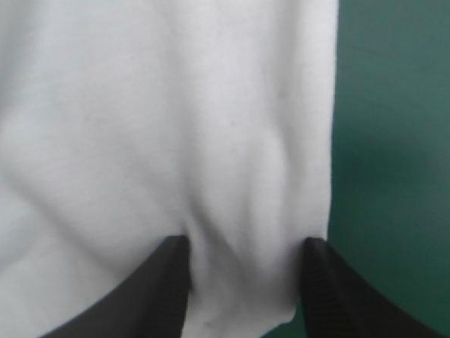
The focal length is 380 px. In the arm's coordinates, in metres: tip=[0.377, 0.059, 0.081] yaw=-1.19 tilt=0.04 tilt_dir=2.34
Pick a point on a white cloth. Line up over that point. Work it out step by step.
White cloth: pixel (156, 120)
Spot straight below the gripper: (245, 263)
Error right in the picture ~ -0.027 m
Error up in the picture ~ 0.046 m
Picture right, in the arm's axes = (cos(yaw), sin(yaw)) = (cos(-1.19), sin(-1.19)) = (0.372, -0.928)
Picture up, in the arm's axes = (-sin(yaw), cos(yaw)) = (0.928, 0.372)
Move = error right * picture right + error up * picture up = -0.027 * (0.372, -0.928) + 0.046 * (0.928, 0.372) = (0.033, 0.042) m
Target = tip + move = (0.377, 0.059) + (0.033, 0.042) = (0.410, 0.101) m
Distance to move = sqrt(0.033**2 + 0.042**2) = 0.053 m
Already lined up (within 0.02 m)? 0.053 >= 0.02, so no
